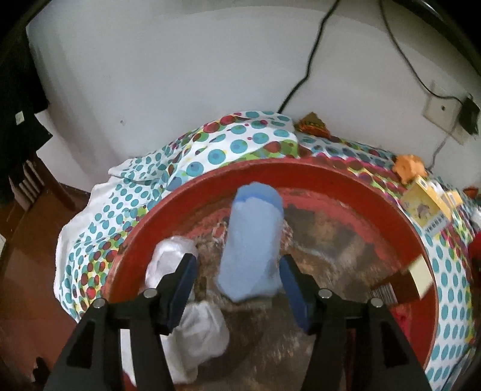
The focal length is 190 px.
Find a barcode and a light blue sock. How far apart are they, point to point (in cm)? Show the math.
Barcode: pixel (384, 292), depth ≈ 11.8 cm
Light blue sock: pixel (248, 270), depth ≈ 12.4 cm
Difference across the image ≈ 13.6 cm
Depth difference = 12.4 - 11.8 = 0.6 cm
Distance = sqrt(difference across the image^2 + depth difference^2) = sqrt(13.6^2 + 0.6^2) = 13.6 cm
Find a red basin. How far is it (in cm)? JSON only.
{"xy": [308, 174], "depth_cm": 20.6}
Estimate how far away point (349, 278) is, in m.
0.153
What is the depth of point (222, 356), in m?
0.119
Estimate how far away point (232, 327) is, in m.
0.136
